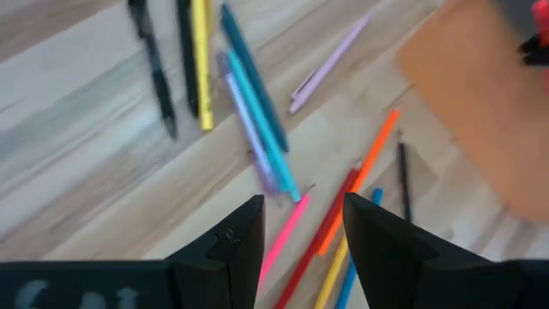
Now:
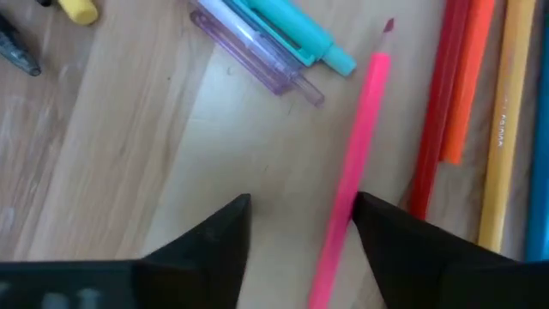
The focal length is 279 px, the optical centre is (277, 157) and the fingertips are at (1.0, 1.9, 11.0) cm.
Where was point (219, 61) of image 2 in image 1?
[245, 173]
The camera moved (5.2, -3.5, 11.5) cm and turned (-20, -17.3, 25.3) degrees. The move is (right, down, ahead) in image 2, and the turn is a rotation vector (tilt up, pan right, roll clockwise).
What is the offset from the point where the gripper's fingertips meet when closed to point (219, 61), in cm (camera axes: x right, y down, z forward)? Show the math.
In image 1: (245, 173)
Lens distortion: small
Corrected for the turn = (245, 173) rotated by (20, 17.3, -25.3) degrees = (317, 69)
Shift in x = 317 - 219 = 98 px
Pixels from centre = 317 - 277 = 40 px
Depth = (focal length * move right - pixels from centre * move ahead) / shift = (279 * 5.2 - 40 * 11.5) / 98 = (1450.8 - 460) / 98 = 990.8 / 98 = 10.1 cm
Right of the camera = (x - centre x) * depth / focal length = (219 - 277) * 10.1 / 279 = -2.1 cm
Down from the camera = (y - centre y) * depth / focal length = (61 - 157) * 10.1 / 279 = -3.5 cm
Offset = (right, down, depth) - fingertips = (-2.1, -3.5, 10.1) - (1.0, 1.9, 11.0) = (-3.1, -5.4, -0.9) cm
Between the fingers? no
